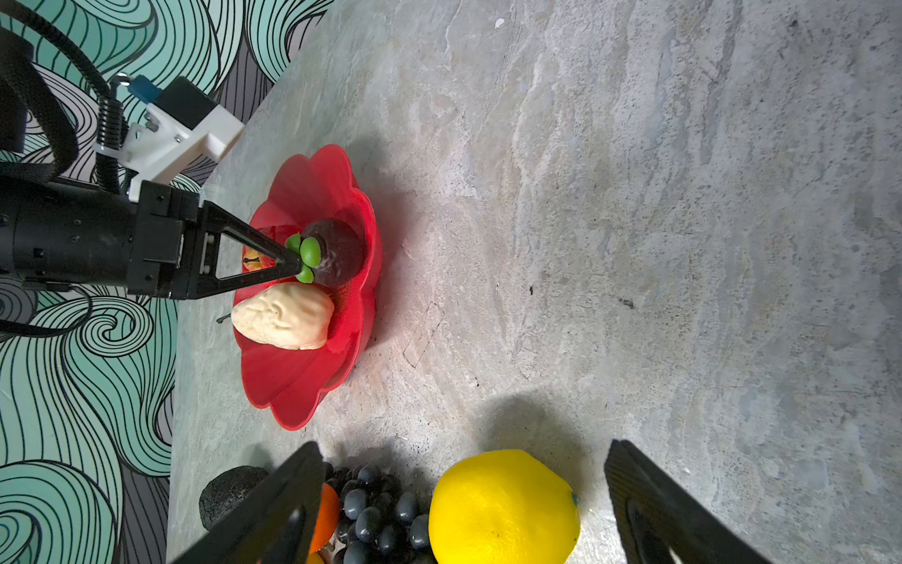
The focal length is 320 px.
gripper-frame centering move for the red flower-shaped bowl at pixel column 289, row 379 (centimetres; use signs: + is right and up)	[-18, -15]
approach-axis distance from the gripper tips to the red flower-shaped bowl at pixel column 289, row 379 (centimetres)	19
